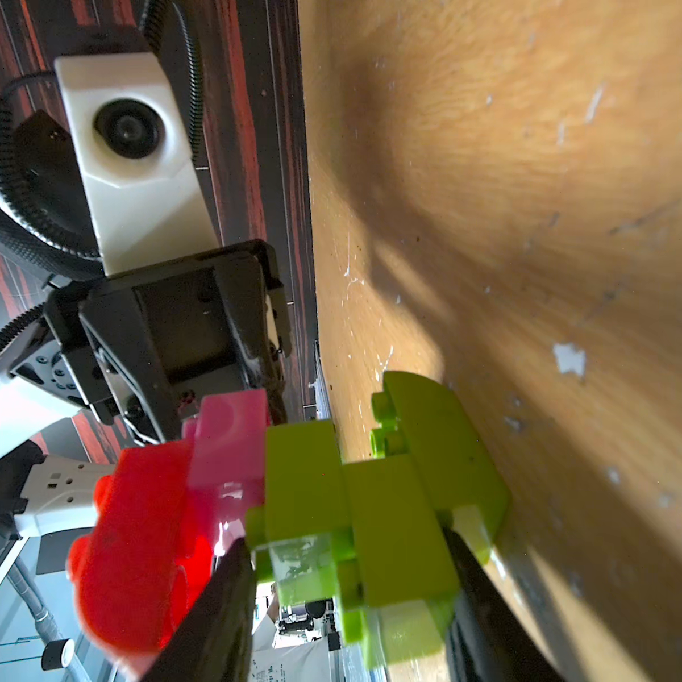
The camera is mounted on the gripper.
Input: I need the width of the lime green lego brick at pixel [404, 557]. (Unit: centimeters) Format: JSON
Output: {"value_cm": 1.8}
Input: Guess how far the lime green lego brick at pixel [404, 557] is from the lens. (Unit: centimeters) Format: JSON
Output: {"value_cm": 7.5}
